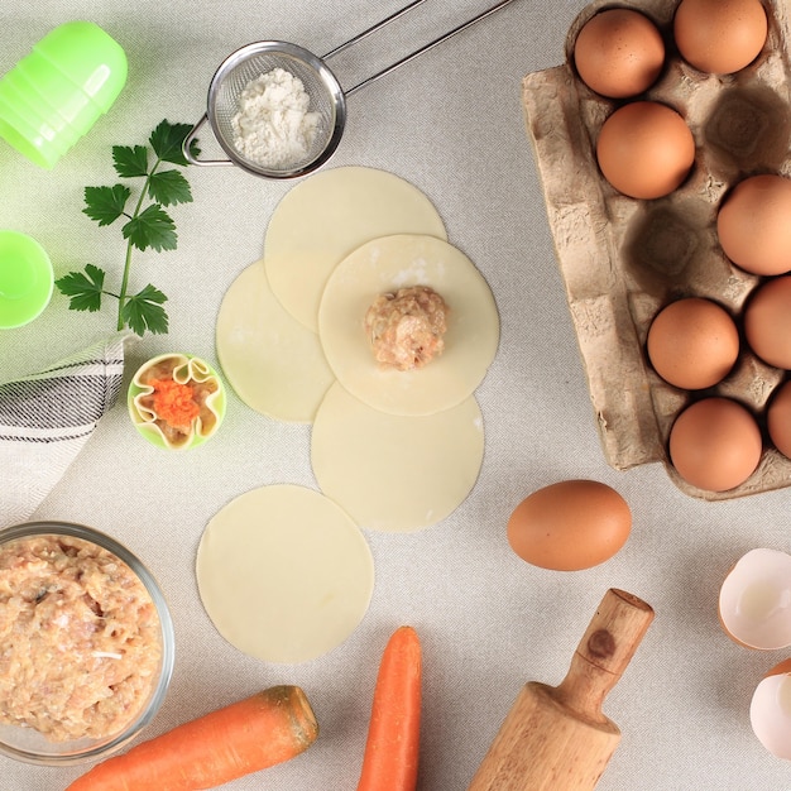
depth to the brown egg at <570, 526>: 58cm
measured depth of the carrot at <212, 747>: 62cm
the parsley sprig distance to camera: 61cm
the round dumpling wrapper at <336, 229> z distance from camera: 63cm
camera-to-surface at <120, 468> distance: 63cm
the parsley sprig at <137, 226>–the brown egg at <570, 526> distance: 25cm
the surface at <713, 514> depth (from camera): 63cm
estimated depth of the surface at <386, 297>: 62cm
